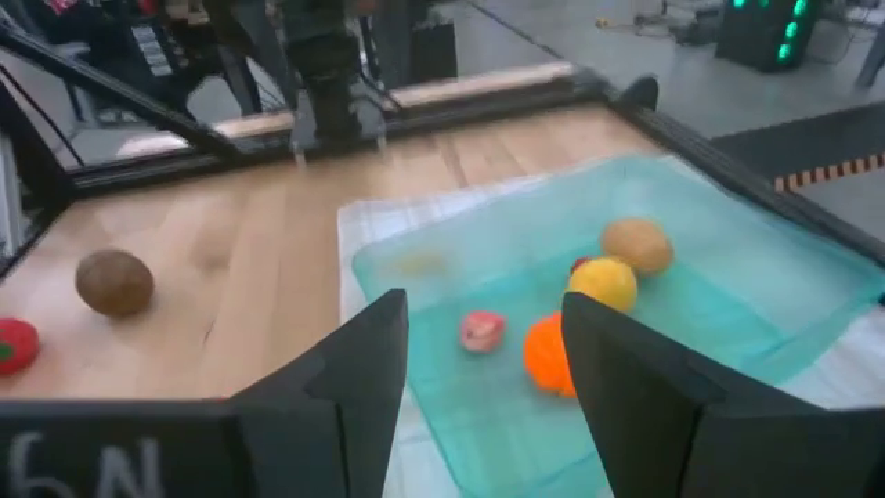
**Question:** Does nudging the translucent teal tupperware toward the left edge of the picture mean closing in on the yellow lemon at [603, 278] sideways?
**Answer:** Yes.

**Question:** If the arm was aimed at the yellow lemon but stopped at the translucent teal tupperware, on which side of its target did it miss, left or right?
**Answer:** Right.

